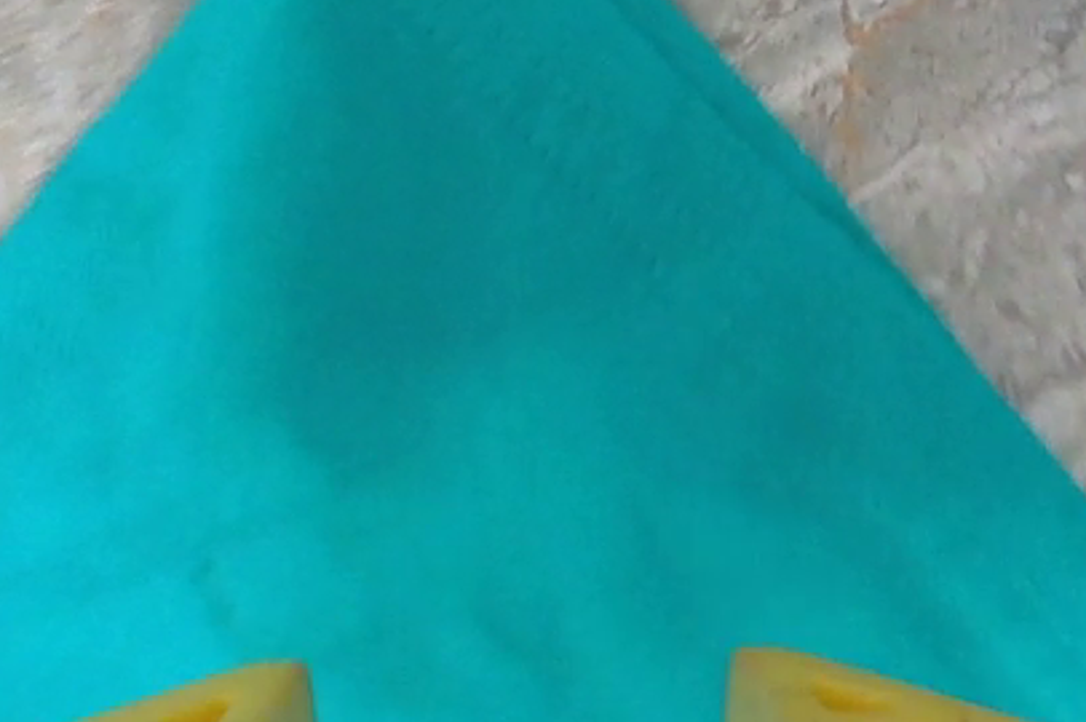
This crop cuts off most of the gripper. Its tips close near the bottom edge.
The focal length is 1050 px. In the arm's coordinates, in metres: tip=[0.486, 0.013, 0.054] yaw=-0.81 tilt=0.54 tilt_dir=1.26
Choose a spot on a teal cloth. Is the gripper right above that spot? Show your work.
Teal cloth: pixel (437, 351)
Going straight down, the gripper lands at: (596, 613)
Offset right in the picture ≈ -0.019 m
Offset up in the picture ≈ 0.032 m
Picture right, in the arm's axes = (cos(yaw), sin(yaw)) = (cos(-0.81), sin(-0.81)) = (0.689, -0.724)
Picture up, in the arm's axes = (-sin(yaw), cos(yaw)) = (0.724, 0.689)
Move = offset right × picture right + offset up × picture up = -0.019 × (0.689, -0.724) + 0.032 × (0.724, 0.689) = (0.010, 0.036) m
New position = tip + move = (0.486, 0.013) + (0.010, 0.036) = (0.496, 0.049) m
Length of the move = √(0.010² + 0.036²) = 0.037 m
Lined up (within 0.02 m)? 0.037 ≥ 0.02, so no
